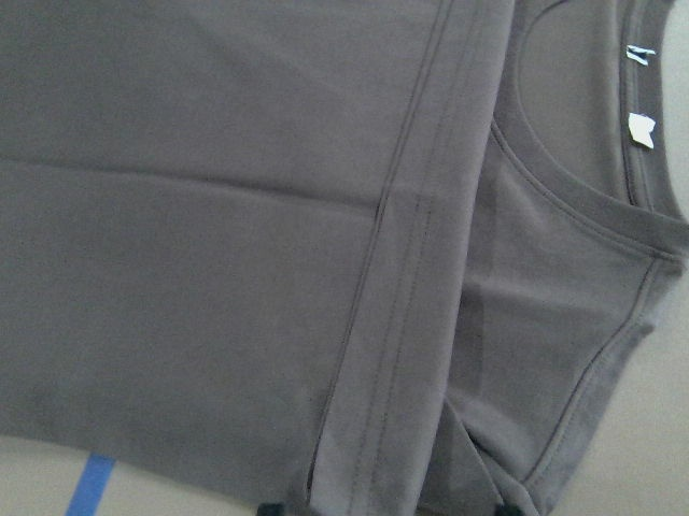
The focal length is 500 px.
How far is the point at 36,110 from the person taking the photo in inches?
9.46

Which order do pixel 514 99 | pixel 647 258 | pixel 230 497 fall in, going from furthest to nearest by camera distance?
pixel 514 99 > pixel 647 258 > pixel 230 497

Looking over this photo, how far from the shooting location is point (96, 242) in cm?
21.7

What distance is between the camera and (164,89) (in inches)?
9.86

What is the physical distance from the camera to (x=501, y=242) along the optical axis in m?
0.231

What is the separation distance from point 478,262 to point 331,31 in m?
0.152

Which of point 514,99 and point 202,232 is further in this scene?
point 514,99

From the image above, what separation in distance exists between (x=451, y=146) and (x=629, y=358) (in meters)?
0.126

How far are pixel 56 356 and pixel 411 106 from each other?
7.83 inches

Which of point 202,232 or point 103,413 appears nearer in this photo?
point 103,413

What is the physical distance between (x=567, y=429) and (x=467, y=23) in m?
0.220

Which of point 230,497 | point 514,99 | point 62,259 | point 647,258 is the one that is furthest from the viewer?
point 514,99

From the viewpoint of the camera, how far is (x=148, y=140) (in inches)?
9.39

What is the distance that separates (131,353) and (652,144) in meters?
0.272

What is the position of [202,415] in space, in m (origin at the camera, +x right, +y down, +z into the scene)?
(-0.055, 0.062, 0.193)

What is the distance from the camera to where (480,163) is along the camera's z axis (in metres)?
0.247

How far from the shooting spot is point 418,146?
24.9 centimetres

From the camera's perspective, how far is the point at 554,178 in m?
0.246

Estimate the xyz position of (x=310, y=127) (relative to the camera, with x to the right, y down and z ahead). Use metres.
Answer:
(-0.018, -0.065, 0.249)

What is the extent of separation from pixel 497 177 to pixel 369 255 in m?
0.077

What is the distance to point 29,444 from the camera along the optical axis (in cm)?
18.6

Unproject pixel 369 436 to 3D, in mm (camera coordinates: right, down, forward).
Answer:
(9, 70, 194)

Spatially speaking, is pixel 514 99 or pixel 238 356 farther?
pixel 514 99
